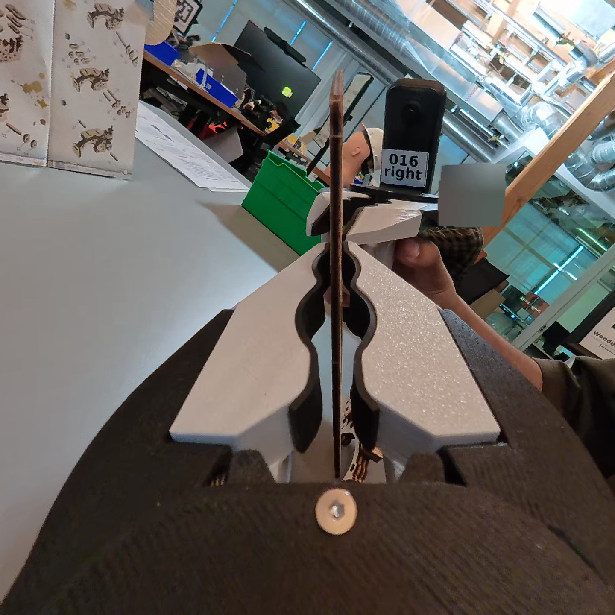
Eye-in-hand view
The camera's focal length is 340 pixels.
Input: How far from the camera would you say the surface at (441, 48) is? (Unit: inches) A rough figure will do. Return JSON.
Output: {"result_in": 152}
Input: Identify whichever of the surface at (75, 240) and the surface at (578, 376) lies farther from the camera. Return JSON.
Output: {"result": "surface at (578, 376)"}
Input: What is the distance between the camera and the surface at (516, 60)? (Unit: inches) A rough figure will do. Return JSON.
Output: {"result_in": 136}
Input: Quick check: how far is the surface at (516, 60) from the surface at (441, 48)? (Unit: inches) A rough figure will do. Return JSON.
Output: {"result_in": 37}
